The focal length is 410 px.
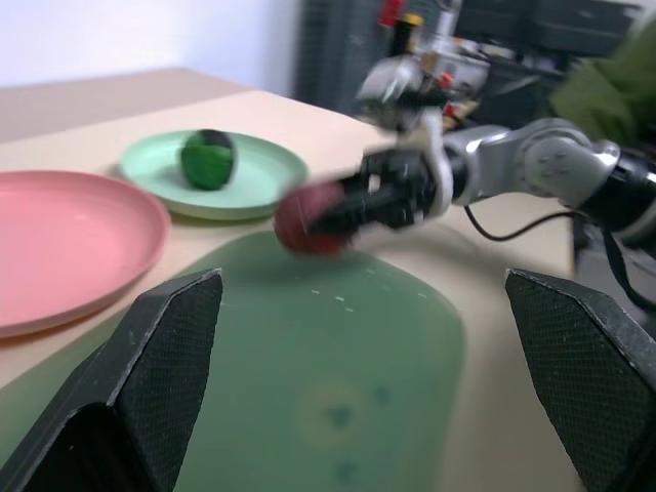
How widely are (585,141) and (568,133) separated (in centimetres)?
1.5

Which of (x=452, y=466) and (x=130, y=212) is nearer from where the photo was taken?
(x=452, y=466)

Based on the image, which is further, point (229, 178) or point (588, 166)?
point (229, 178)

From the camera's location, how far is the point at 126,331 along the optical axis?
0.066m

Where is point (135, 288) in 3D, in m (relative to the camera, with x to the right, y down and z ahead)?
(-0.133, 0.028, 0.279)

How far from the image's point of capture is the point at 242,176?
1.484 ft

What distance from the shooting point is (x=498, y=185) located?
34.6 centimetres

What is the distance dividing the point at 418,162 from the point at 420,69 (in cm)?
7.1

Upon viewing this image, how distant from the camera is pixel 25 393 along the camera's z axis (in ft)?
0.671

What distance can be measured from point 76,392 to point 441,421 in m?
0.217

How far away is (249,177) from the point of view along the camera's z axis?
0.453m

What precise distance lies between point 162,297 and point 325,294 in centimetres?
23.4

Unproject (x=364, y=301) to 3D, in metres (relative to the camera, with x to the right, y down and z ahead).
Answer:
(0.027, 0.041, 0.306)

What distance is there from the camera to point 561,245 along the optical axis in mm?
445

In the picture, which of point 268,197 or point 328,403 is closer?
point 328,403

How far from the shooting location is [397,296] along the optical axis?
317mm

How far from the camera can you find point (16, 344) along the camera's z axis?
0.230 m

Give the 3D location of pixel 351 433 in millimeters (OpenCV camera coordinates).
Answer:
(12, 100, 216)

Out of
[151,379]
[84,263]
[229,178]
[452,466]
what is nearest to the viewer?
[151,379]

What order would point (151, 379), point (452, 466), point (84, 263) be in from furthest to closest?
point (84, 263) > point (452, 466) > point (151, 379)

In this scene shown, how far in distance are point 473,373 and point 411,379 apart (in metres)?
0.046

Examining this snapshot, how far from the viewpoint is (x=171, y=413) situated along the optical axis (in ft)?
0.229

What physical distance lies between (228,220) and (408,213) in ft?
0.547
